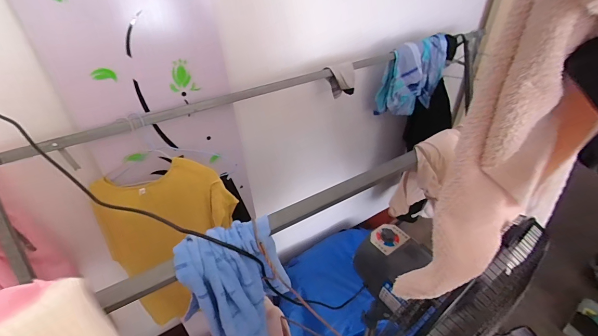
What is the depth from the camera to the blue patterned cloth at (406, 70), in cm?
120.8
